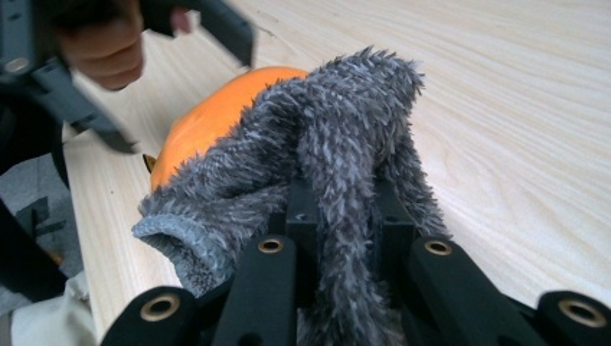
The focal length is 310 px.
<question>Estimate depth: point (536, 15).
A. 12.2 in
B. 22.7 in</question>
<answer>A.</answer>
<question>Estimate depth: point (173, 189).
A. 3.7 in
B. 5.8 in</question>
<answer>A.</answer>
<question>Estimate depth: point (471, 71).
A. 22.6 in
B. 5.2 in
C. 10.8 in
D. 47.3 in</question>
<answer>C.</answer>
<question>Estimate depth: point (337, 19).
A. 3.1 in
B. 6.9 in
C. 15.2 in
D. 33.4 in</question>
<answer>C.</answer>
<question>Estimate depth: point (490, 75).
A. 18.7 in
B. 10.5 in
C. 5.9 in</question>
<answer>B.</answer>
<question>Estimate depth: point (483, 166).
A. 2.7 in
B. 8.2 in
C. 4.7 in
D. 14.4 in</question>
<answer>B.</answer>
